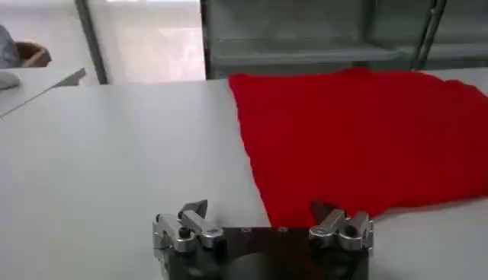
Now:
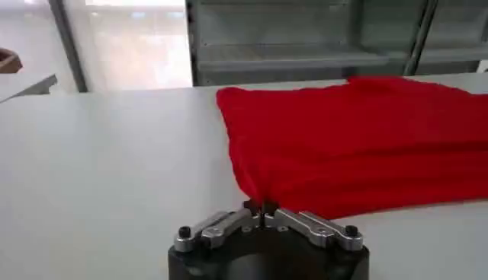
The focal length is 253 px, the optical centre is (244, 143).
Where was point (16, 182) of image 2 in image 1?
[68, 154]
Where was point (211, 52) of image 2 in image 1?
[223, 46]
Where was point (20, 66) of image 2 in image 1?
[49, 60]
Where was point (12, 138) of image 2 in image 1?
[59, 121]
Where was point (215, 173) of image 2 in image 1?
[222, 151]
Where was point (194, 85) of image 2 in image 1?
[207, 78]
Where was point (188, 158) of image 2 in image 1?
[200, 139]
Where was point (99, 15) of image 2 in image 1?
[119, 11]
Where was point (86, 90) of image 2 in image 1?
[106, 82]
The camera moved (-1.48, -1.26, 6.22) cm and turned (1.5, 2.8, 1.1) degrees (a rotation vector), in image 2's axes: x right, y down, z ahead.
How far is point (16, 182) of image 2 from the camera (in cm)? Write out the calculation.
In image 1: (68, 154)
Lens distortion: small
With the camera's turn undone = (68, 154) rotated by (-1.5, -2.8, -1.1) degrees = (49, 165)
Shift in x = 49 - 16 = 33 px
Pixels from centre = 49 - 244 = -195 px
Depth = (focal length * move right - pixels from centre * move ahead) / shift = (253 * (-1.48) - (-195) * 6.22) / 33 = (-374.44 - (-1212.9)) / 33 = 838.46 / 33 = 25.4 cm
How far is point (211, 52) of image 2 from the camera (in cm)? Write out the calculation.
In image 1: (223, 46)
Lens distortion: small
With the camera's turn undone = (223, 46) rotated by (-1.5, -2.8, -1.1) degrees = (209, 54)
Shift in x = 209 - 211 = -2 px, too small to triangulate
Estimated depth ~ 120.0 cm
